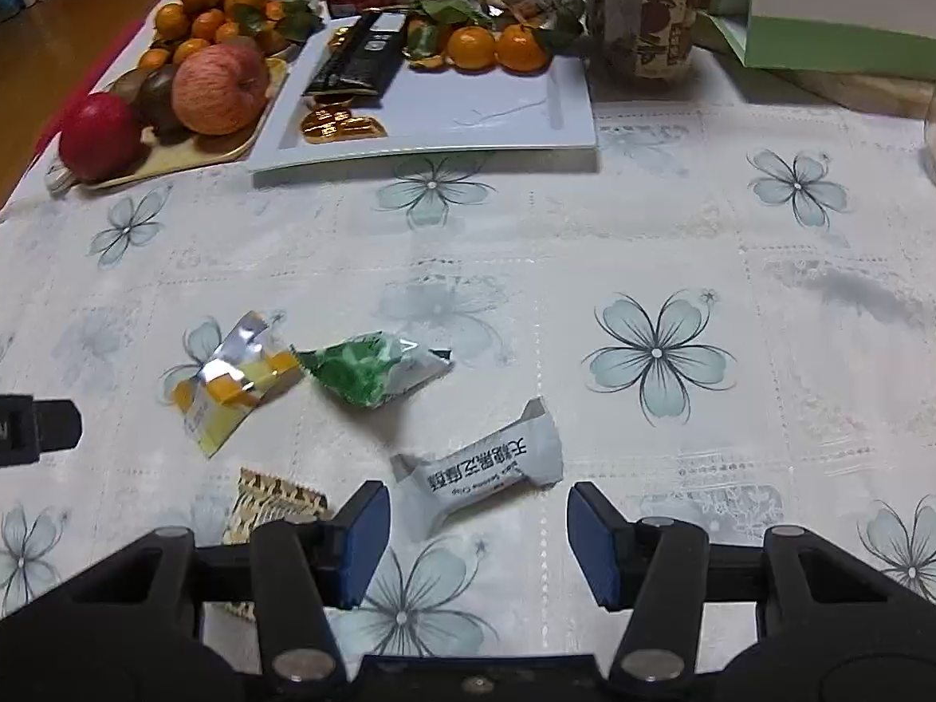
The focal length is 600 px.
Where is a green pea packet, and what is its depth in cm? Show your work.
Location: (367, 370)
Edges: (319, 381), (449, 353)
Size in the image = √((449 − 319)² + (381 − 353)²) = 133 px
Real size ≈ 6.9 cm
Distance = focal length × real size / size in the image = 600 × 6.9 / 133 = 31.1 cm
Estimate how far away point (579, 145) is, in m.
0.366
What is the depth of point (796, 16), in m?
0.345
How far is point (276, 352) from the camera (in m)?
0.314
